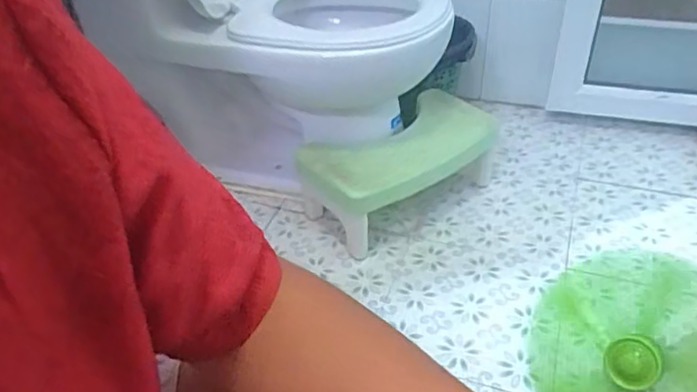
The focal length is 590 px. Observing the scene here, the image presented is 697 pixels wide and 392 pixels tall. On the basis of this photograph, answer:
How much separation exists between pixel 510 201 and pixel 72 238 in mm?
1167

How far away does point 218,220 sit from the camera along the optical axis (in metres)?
0.33

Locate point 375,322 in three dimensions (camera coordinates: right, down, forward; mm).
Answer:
(15, 71, 334)

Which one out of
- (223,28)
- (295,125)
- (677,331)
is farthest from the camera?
(295,125)

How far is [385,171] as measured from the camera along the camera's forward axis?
114.4 centimetres

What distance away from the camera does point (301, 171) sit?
123.6cm

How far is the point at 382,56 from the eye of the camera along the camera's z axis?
3.459ft

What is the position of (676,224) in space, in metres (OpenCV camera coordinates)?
(0.668, 0.059, 1.204)

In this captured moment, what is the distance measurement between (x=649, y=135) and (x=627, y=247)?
44.5 centimetres

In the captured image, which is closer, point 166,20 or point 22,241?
point 22,241

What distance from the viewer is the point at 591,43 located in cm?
137.9

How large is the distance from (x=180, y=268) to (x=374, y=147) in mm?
957

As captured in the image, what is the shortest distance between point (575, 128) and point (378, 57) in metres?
0.71

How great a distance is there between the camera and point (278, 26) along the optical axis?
1144 millimetres

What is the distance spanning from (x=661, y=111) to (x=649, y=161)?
134mm

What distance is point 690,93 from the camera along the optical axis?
1.38 metres

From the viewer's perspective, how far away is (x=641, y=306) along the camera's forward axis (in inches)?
41.37

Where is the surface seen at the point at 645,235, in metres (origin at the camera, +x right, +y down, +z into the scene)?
(0.589, 0.079, 1.173)

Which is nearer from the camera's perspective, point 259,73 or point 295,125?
point 259,73

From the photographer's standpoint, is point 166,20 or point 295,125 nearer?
point 166,20

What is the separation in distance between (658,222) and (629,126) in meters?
0.36

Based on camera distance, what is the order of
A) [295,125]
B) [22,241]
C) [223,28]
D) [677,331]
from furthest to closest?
[295,125] → [223,28] → [677,331] → [22,241]

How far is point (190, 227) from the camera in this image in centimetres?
29.9
